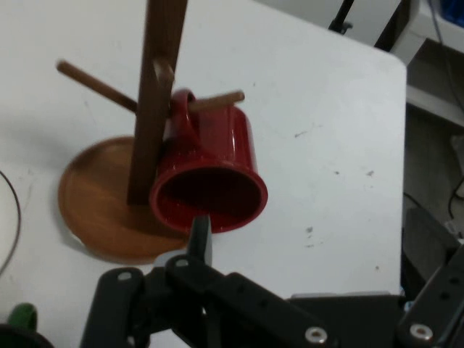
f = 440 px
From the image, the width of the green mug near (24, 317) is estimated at 1.9 centimeters.
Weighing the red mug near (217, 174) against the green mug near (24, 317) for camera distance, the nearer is the green mug.
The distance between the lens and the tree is 31.8 centimeters.
